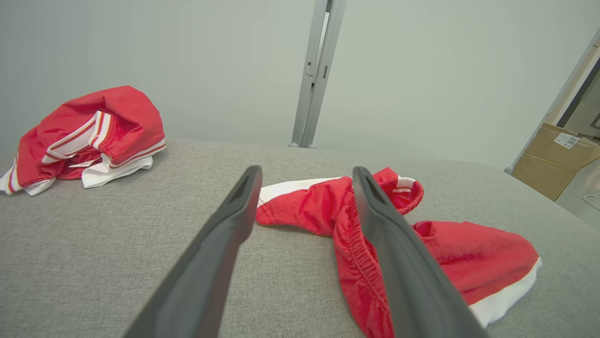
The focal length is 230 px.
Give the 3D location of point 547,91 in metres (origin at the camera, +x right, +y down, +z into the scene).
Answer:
(0.965, -0.277, 0.843)

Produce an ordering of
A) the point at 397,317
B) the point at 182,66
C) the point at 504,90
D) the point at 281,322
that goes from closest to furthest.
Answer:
the point at 397,317 → the point at 281,322 → the point at 182,66 → the point at 504,90

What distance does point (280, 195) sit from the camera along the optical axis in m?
0.27

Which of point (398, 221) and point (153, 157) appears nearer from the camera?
point (398, 221)

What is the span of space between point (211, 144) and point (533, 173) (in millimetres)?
1460

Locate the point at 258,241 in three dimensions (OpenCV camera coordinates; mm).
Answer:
(-43, 83, 240)

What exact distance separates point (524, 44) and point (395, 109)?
490 millimetres

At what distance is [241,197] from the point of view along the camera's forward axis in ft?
0.28

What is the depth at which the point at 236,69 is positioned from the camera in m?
0.64

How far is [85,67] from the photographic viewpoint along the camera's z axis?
1.887 feet

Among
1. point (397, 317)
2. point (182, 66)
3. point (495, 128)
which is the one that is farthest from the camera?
point (495, 128)

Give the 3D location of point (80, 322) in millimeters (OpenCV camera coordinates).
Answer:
(-160, 117, 155)

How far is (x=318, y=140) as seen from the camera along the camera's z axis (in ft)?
2.61

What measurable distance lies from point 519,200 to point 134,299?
2.096 feet

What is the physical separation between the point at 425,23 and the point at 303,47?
371 mm

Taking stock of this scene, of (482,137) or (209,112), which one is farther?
(482,137)

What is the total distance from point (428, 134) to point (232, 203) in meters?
0.93

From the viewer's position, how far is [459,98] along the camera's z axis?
800mm

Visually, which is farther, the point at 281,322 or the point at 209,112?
the point at 209,112

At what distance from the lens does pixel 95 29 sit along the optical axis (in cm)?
53.9

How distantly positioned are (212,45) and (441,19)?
664 millimetres

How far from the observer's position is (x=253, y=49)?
62.3 cm

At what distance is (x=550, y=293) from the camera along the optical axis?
252 millimetres
